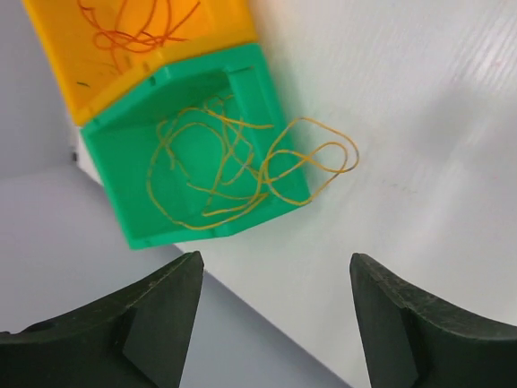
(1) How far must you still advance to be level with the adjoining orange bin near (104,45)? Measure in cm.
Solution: 25cm
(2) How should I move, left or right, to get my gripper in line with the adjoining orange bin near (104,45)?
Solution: left
